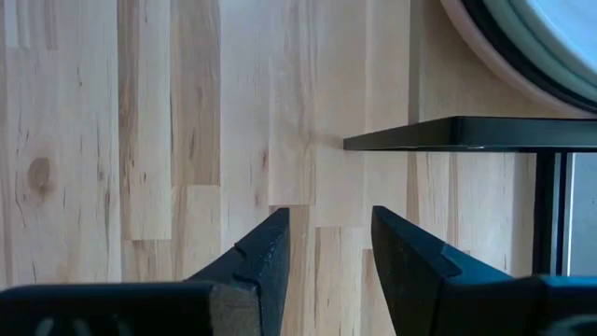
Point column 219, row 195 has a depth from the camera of 10.9 inches.
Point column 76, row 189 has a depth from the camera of 10.3 inches.
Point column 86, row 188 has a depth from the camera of 10.4 inches.
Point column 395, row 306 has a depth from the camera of 3.3 inches.
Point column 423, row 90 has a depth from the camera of 5.5 inches.
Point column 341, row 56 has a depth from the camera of 11.2 inches.
